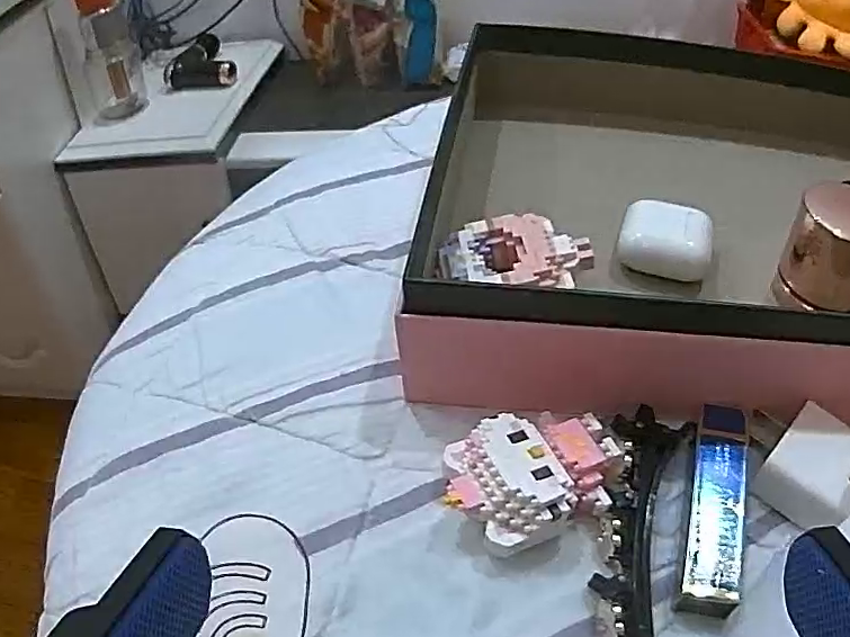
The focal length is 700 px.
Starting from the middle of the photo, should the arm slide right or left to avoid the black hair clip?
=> left
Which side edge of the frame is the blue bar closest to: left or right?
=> right
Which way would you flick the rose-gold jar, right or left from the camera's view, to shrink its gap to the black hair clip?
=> left
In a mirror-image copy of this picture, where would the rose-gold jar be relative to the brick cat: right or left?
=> left
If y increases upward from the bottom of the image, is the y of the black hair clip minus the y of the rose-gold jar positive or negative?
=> negative
